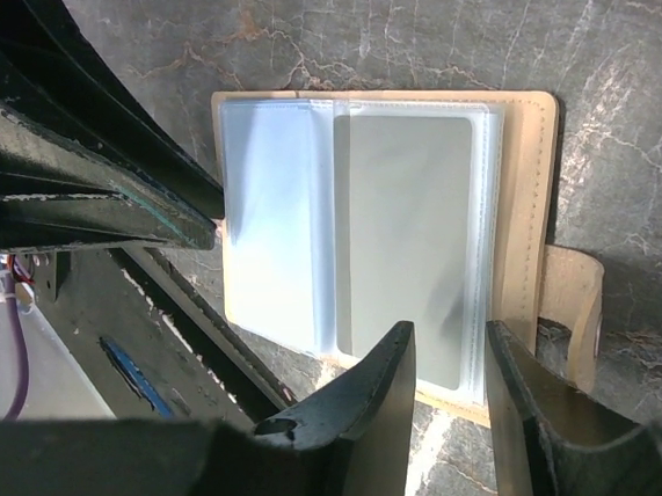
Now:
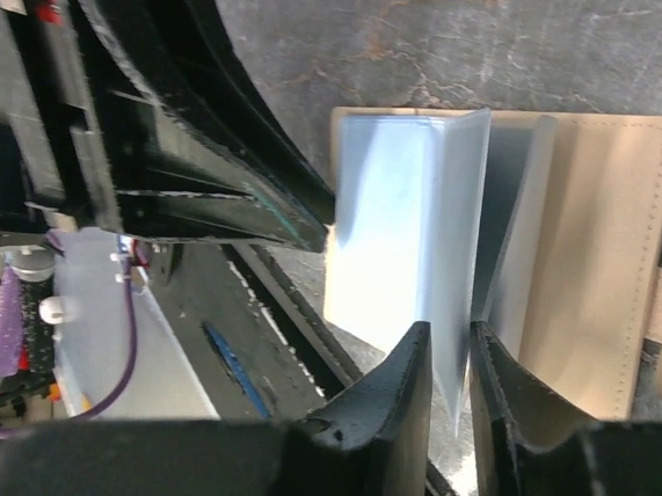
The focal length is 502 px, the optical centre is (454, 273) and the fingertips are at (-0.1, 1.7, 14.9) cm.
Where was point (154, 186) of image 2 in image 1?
out of view
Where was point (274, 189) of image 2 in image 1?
[144, 184]
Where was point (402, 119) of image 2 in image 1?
[283, 103]
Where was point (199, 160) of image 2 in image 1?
[50, 158]
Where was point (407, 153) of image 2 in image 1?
[291, 140]
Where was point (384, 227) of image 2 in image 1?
[276, 219]
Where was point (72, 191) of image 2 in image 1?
out of view
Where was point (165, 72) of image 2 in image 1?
out of view
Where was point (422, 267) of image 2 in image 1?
[318, 259]
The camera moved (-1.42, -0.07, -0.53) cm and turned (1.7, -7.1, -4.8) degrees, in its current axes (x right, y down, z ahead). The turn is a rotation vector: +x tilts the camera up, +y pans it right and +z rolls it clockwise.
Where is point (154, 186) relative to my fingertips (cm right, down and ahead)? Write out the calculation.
Match in image 1: out of view, so can't triangulate
Depth by eye ≈ 19.4 cm
Right of the camera = (x - centre x) × depth / focal length = (154 - 454) × 19.4 / 502 = -11.6 cm
Down from the camera = (y - centre y) × depth / focal length = (186 - 273) × 19.4 / 502 = -3.4 cm
Offset = (right, down, depth) - fingertips = (-11.6, -3.4, 19.4) - (-0.1, 1.7, 14.9) = (-11.5, -5.1, 4.5) cm
Between the fingers? no
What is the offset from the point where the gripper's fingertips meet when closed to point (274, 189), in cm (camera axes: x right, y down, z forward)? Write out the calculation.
Match in image 1: (144, 184)
Lens distortion: small
With the camera's turn undone = (144, 184) rotated by (-1.7, 7.1, 4.8) degrees = (233, 183)
Shift in x = 233 - 274 = -41 px
Pixels from centre = 233 - 454 = -221 px
Depth = (focal length × move right - pixels from centre × move ahead) / shift = (502 × (-1.42) - (-221) × (-0.53)) / (-41) = (-712.84 - 117.13) / (-41) = -829.97 / (-41) = 20.2 cm
Right of the camera = (x - centre x) × depth / focal length = (274 - 454) × 20.2 / 502 = -7.2 cm
Down from the camera = (y - centre y) × depth / focal length = (189 - 273) × 20.2 / 502 = -3.4 cm
Offset = (right, down, depth) - fingertips = (-7.2, -3.4, 20.2) - (-0.1, 1.7, 14.9) = (-7.1, -5.1, 5.3) cm
Between the fingers? no
